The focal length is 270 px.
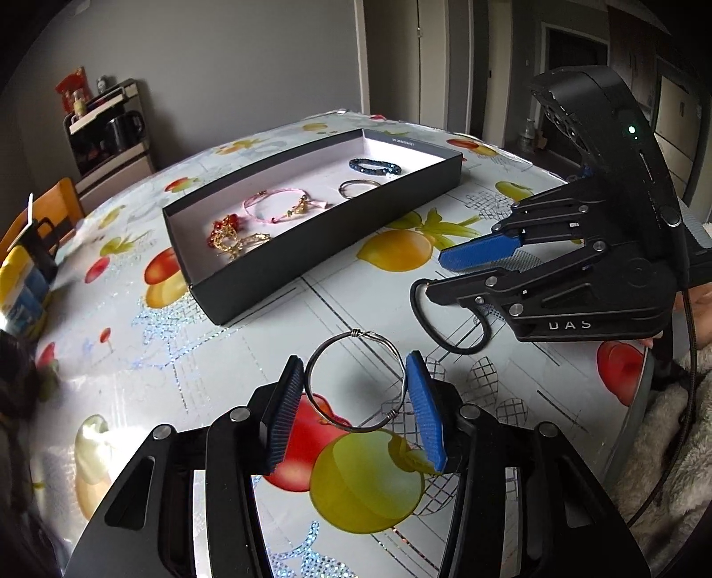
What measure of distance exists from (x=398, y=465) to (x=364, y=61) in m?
1.921

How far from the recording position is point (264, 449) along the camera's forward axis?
0.068 meters

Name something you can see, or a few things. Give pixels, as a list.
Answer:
- thin metal wire bangle (321, 411)

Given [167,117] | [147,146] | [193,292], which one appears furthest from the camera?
[167,117]

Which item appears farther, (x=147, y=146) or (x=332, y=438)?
(x=147, y=146)

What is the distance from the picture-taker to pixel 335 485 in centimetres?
10.4

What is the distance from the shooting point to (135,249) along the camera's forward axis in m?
0.259

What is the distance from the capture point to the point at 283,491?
101 millimetres

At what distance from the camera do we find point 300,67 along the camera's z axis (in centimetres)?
111.0

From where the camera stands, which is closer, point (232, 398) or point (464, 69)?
point (232, 398)

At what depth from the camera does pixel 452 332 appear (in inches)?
6.22

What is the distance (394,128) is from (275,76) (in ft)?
3.697

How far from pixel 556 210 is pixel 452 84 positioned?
97.30 inches

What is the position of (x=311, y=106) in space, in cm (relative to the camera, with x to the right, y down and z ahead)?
(-26.3, -109.9, 131.3)

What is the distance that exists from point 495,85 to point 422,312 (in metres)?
3.498

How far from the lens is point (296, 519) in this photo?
0.092m

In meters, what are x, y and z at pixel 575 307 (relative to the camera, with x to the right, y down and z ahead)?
(0.093, 0.005, 0.089)

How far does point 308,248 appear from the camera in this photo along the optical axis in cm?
18.9
